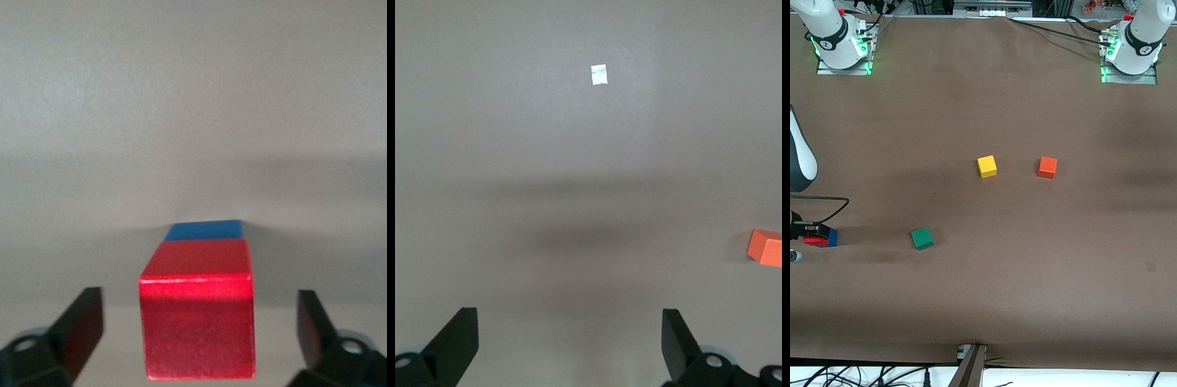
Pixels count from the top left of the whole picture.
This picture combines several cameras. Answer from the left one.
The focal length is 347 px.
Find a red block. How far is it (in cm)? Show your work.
Pixel: (198, 318)
Edges: (141, 311), (252, 308)
Apparent size = sqrt((252 - 141)^2 + (311 - 308)^2) = 111 px
Real size ≈ 4.9 cm
Depth = focal length * real size / apparent size = 347 * 4.9 / 111 = 15.3 cm
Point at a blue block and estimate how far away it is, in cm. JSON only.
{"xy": [204, 229], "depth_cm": 22.0}
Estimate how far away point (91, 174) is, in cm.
23.7
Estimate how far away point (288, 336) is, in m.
0.249
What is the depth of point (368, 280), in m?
0.244
